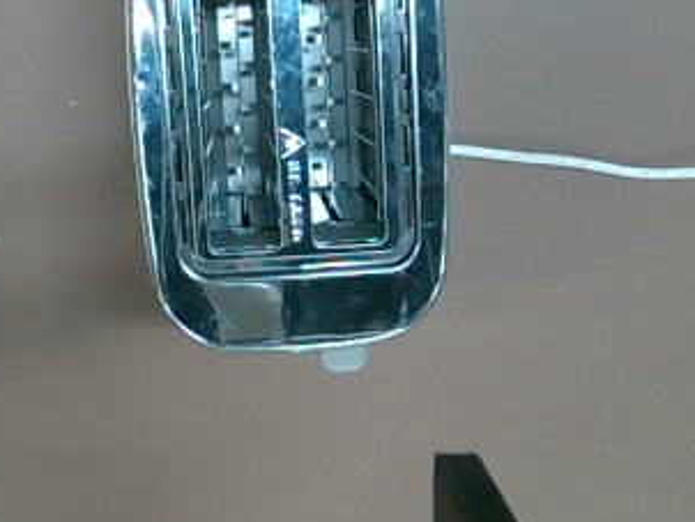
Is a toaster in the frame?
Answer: Yes.
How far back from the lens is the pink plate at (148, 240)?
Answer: The camera can't see the pink plate from here.
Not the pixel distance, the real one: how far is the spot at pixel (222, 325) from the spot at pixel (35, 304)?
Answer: 0.232 m.
